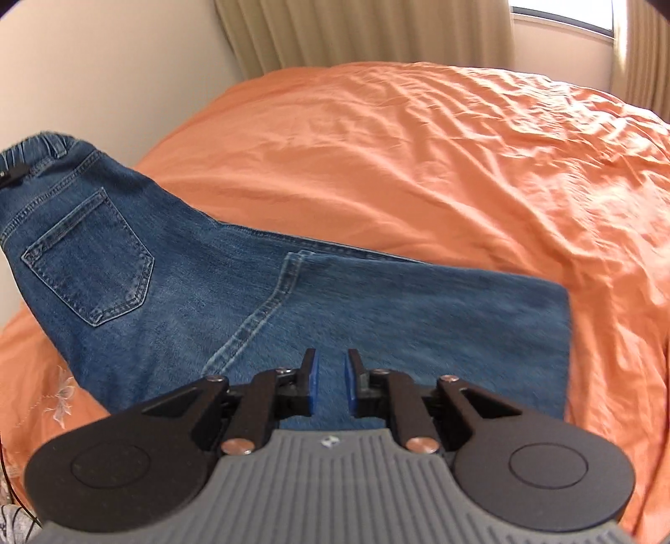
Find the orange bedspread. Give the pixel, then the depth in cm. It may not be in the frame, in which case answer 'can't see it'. x=419, y=168, 38.4 centimeters
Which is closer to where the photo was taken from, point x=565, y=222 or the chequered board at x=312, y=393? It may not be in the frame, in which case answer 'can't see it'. can't see it
